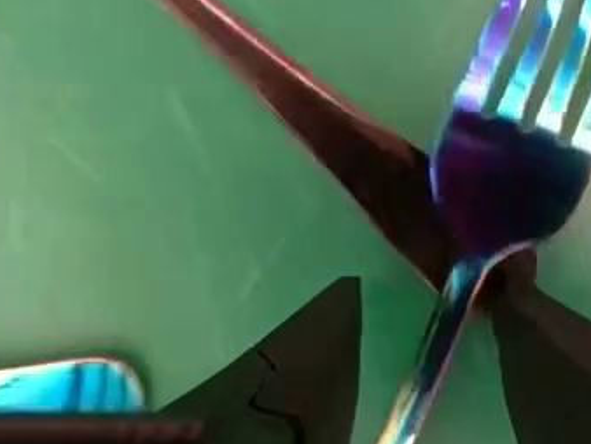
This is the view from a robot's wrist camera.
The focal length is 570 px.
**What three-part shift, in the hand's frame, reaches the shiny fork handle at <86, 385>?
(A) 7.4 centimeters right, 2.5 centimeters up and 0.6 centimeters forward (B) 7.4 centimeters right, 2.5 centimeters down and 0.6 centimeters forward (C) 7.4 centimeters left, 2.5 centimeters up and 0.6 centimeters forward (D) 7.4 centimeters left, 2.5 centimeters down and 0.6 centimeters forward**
D

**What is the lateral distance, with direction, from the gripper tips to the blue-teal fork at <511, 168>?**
1.5 centimeters right

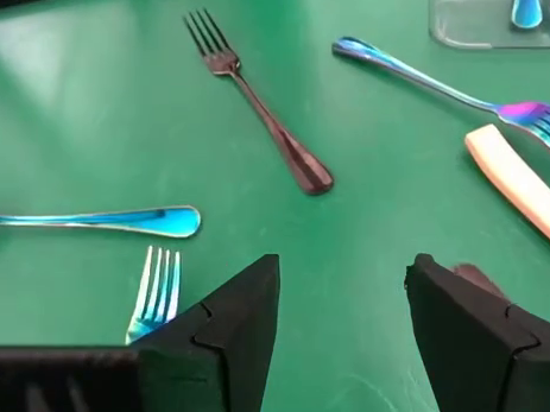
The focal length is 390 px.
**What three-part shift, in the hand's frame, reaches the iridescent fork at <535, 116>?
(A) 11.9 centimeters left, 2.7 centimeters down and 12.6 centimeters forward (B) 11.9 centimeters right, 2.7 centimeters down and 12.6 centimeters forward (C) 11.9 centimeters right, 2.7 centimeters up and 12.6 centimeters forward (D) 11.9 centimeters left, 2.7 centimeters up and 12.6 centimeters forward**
C

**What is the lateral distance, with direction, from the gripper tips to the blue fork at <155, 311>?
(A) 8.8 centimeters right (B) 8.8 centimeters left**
B

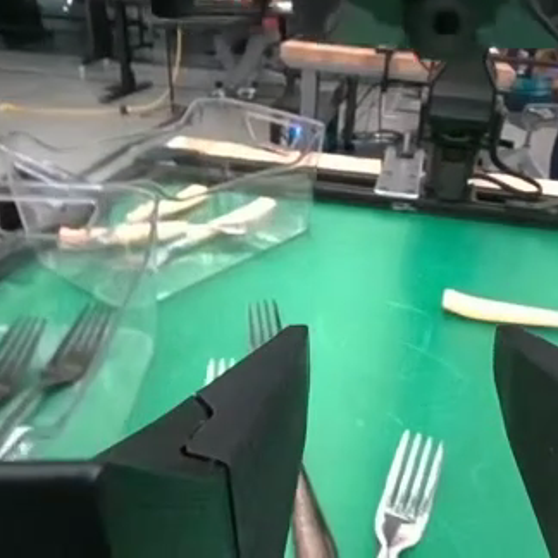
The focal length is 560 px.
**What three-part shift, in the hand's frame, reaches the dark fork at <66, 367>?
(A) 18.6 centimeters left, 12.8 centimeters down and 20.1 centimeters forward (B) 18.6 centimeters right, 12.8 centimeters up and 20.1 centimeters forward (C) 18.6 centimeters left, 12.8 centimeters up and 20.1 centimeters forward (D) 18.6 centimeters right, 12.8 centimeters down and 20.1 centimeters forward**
A

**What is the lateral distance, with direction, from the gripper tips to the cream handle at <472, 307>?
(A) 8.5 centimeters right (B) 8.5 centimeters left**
A

